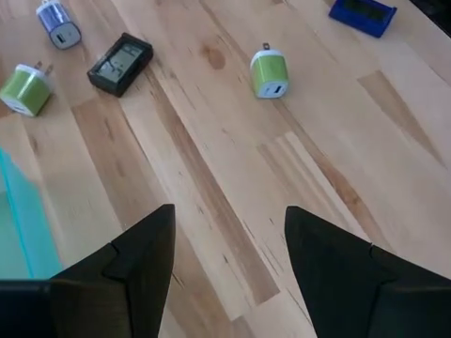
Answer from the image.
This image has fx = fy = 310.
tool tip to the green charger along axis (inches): 7.6
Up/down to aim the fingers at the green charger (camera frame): up
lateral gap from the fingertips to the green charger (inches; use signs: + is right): +1.9
